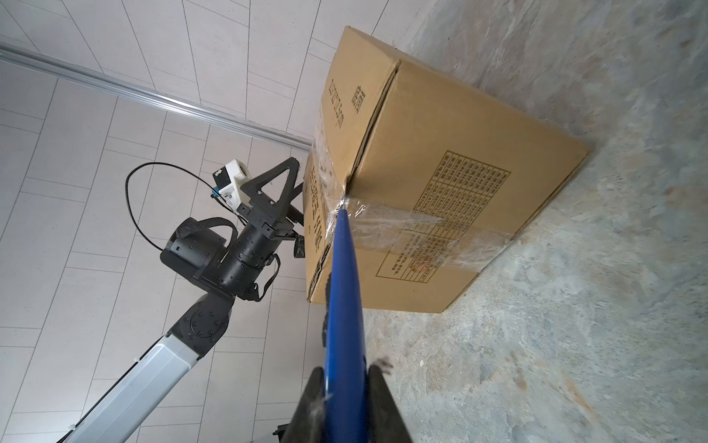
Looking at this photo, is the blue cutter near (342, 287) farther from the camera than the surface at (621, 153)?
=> No.
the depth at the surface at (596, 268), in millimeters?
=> 190
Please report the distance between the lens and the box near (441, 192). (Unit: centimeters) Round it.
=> 19
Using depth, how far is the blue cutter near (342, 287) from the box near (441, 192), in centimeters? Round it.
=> 13
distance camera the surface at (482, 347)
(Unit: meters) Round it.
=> 0.27
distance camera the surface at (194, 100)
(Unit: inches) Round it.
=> 30
